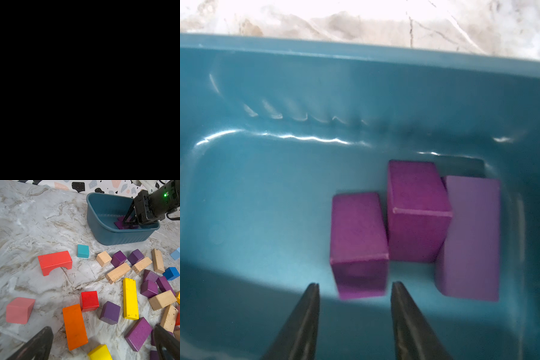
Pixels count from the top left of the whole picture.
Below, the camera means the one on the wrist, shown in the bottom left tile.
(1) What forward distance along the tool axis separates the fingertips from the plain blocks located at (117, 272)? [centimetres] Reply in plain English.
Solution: The fingertips would draw level with the plain blocks located at (117, 272) after a forward move of 15.9 centimetres.
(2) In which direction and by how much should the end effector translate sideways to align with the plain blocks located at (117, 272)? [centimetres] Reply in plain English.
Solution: The sideways correction needed to align the end effector with the plain blocks located at (117, 272) is 3.5 centimetres to the right.
